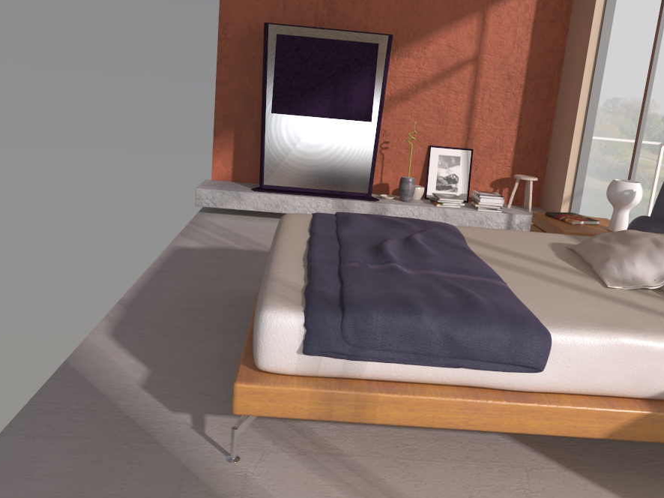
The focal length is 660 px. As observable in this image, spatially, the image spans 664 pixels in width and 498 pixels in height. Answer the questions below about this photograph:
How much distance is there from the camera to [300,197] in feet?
21.0

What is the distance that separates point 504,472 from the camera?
2508mm

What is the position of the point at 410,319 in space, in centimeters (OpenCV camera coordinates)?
(28, 25, 236)

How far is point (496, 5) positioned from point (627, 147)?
17324 millimetres

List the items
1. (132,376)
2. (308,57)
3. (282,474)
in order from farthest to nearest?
(308,57) → (132,376) → (282,474)

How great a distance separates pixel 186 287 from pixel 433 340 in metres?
2.33

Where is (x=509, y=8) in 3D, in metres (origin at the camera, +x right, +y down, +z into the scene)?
(1.77, -2.39, 6.56)

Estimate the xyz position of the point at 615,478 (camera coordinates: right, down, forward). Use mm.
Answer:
(1079, 871, 2535)

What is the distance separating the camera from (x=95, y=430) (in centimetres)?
255

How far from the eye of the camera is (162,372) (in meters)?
3.07

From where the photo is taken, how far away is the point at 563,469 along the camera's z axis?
2564 mm

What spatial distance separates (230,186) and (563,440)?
4.55 meters

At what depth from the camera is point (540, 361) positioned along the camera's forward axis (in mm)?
2372

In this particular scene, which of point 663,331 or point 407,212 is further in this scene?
point 407,212

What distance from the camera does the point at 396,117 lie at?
268 inches

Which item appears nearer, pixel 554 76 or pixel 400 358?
pixel 400 358

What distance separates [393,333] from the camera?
2.35m

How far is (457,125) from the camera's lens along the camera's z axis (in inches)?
269

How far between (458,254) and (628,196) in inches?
65.4

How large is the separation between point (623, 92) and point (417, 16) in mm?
17653

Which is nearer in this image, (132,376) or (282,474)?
(282,474)

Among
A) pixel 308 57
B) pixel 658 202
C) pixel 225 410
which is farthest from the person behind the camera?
pixel 308 57

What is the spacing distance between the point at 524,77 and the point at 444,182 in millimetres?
1330
